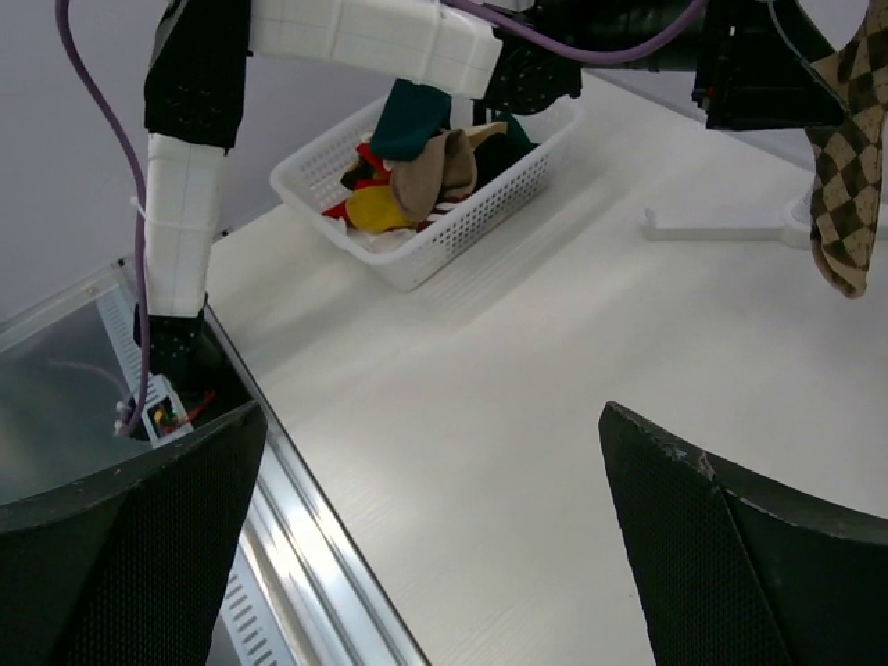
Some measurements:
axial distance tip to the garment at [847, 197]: 26.6 centimeters
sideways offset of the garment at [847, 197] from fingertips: right 31.4 centimeters
